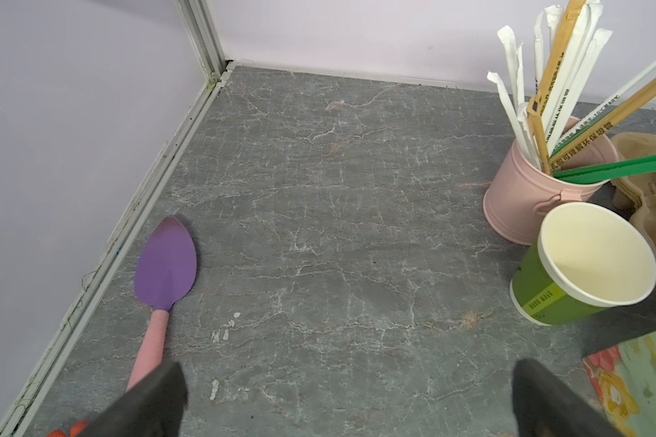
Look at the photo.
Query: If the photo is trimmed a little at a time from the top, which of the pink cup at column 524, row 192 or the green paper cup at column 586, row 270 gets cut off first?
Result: The pink cup.
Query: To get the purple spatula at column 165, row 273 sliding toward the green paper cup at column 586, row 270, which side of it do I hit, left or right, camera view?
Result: Left.
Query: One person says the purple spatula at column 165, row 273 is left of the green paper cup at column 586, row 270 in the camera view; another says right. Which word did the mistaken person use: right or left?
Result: Right.
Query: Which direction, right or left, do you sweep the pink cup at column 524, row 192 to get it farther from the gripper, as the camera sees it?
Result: Right.
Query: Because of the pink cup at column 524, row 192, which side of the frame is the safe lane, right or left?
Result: Left.
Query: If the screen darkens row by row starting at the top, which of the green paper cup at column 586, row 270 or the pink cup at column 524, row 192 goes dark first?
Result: The pink cup.
